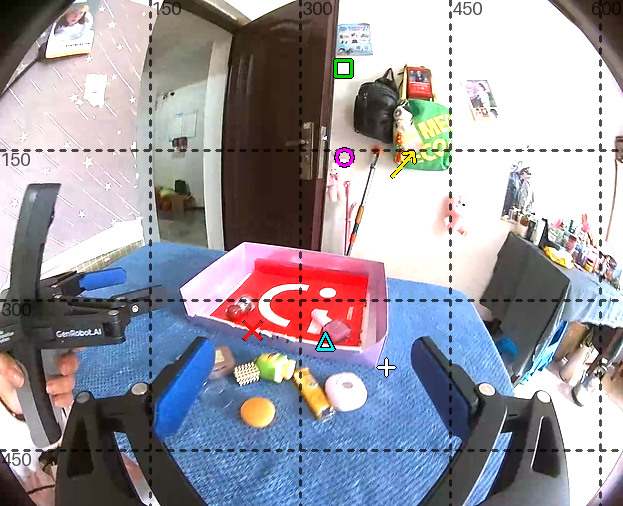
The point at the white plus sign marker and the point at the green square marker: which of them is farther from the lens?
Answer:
The point at the green square marker.
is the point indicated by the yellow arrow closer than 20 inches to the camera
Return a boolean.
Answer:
False
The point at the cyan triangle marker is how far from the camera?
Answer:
14.2 inches.
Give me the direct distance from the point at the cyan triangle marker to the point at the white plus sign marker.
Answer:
4.1 inches.
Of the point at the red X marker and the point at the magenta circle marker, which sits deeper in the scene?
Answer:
The point at the magenta circle marker.
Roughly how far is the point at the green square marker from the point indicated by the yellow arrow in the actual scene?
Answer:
26.2 inches.
